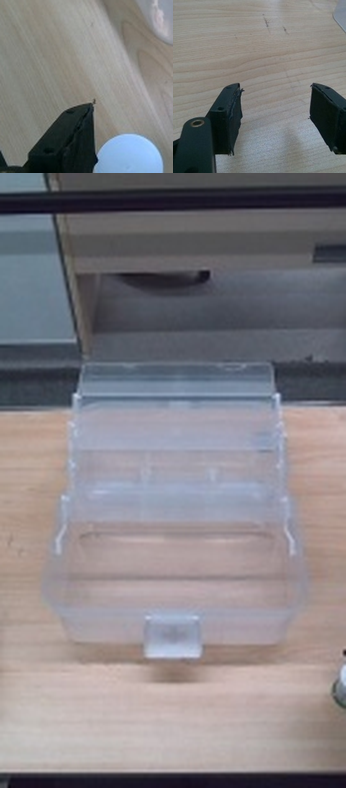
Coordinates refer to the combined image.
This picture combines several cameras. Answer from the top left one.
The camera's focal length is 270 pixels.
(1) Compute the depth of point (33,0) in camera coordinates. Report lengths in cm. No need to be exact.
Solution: 25 cm
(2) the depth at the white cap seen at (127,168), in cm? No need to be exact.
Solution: 15 cm
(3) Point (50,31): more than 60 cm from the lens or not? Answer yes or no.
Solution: no
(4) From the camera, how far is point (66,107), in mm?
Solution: 225 mm
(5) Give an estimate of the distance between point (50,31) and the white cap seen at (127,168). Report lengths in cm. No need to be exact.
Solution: 14 cm
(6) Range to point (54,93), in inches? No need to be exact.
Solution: 9 in
